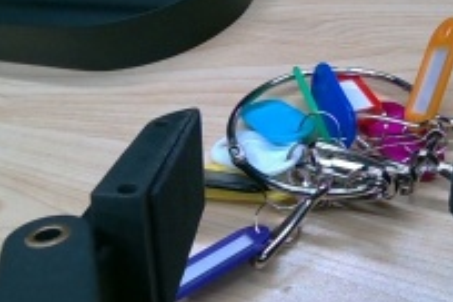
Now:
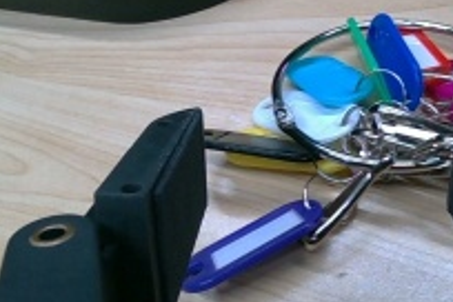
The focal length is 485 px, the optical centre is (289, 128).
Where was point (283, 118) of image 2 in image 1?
[236, 155]
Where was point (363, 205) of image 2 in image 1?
[305, 228]
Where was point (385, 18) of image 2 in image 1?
[325, 67]
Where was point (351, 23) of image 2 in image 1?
[296, 71]
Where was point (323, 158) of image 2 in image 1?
[270, 189]
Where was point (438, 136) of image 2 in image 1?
[364, 167]
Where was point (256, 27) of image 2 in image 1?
[215, 74]
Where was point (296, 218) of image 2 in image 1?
[247, 241]
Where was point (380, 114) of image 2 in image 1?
[318, 149]
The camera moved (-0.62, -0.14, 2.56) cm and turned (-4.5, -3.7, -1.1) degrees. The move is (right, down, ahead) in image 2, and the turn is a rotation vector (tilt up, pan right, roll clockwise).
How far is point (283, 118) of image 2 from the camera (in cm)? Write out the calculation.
Match in image 1: (236, 155)
Lens distortion: small
Without the rotation = (236, 155) rotated by (4.5, 3.7, 1.1) degrees = (267, 116)
Parallax in x = 267 − 283 = -16 px
Pixels from centre = 267 − 289 = -22 px
Depth = (focal length × move right − pixels from centre × move ahead) / parallax = (485 × (-0.62) − (-22) × 2.56) / (-16) = (-300.7 − (-56.32)) / (-16) = -244.38 / (-16) = 15.3 cm
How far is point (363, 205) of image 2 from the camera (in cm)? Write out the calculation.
Match in image 1: (305, 228)
Lens distortion: small
Without the rotation = (305, 228) rotated by (4.5, 3.7, 1.1) degrees = (335, 190)
Parallax in x = 335 − 363 = -28 px
Pixels from centre = 335 − 289 = 46 px
Depth = (focal length × move right − pixels from centre × move ahead) / parallax = (485 × (-0.62) − 46 × 2.56) / (-28) = (-300.7 − 117.76) / (-28) = -418.46 / (-28) = 14.9 cm
